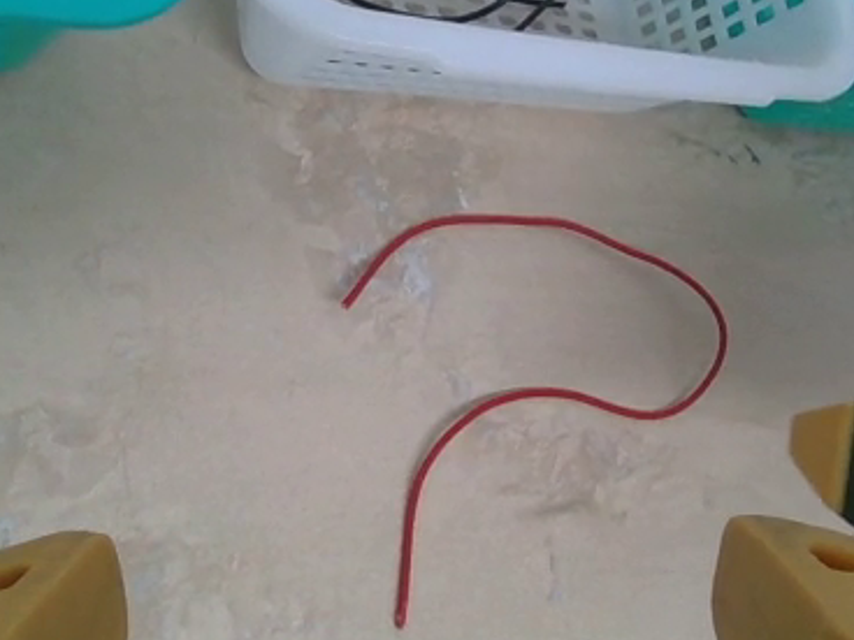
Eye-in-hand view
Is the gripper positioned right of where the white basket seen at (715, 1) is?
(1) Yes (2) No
(2) No
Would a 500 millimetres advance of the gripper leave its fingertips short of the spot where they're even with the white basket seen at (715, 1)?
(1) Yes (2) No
(2) No
